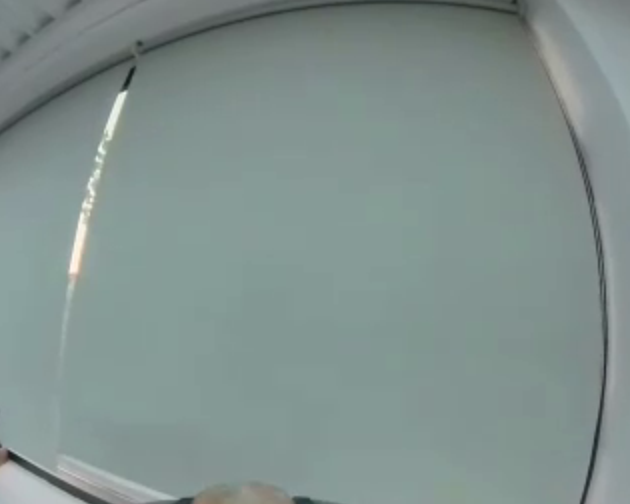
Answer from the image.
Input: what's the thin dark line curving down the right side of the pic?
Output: It looks like a thin cord or the dark edge gap beside the big grey-green panel.
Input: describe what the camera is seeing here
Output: A wide-angle view of a large plain grey-green panel that looks like a window blind, with a bright narrow gap on the left, pale walls around it and a blurry rounded tan thing at the bottom edge.
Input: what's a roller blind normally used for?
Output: blocking light and giving privacy
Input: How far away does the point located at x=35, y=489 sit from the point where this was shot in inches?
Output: The camera is 25.4 inches from the point located at x=35, y=489.
